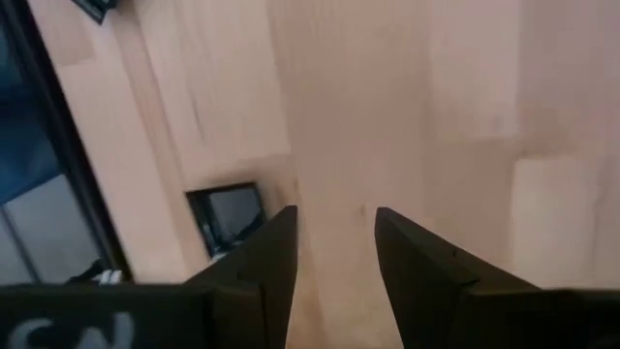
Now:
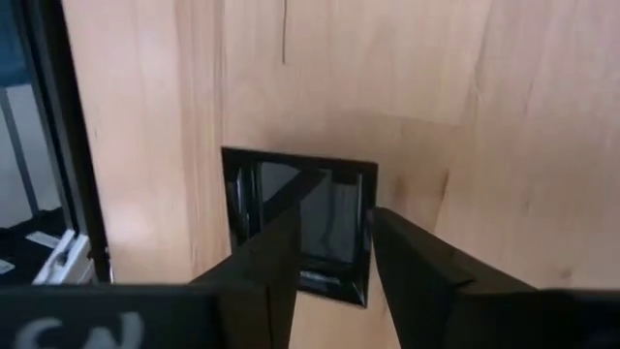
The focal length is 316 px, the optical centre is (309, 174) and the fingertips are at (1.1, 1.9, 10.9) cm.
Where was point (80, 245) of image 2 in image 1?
[116, 276]
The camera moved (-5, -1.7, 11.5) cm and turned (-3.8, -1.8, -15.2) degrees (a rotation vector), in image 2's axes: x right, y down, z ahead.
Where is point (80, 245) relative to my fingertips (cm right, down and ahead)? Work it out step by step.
Match in image 1: (116, 276)
Lens distortion: small
Corrected for the turn = (116, 276) rotated by (3.8, 1.8, 15.2) degrees = (115, 201)
Parallax in y = 201 - 245 = -44 px
Pixels from centre = 201 - 174 = 27 px
Depth = (focal length · move down - pixels from centre · move ahead) / parallax = (316 · (-1.7) - 27 · 11.5) / (-44) = (-537.2 - 310.5) / (-44) = -847.7 / (-44) = 19.3 cm
Right of the camera ≈ -14.2 cm
Down from the camera ≈ 4.4 cm
From the fingertips = (right, down, depth) - fingertips = (-14.2, 4.4, 19.3) - (1.1, 1.9, 10.9) = (-15.3, 2.5, 8.4) cm
Between the fingers? no
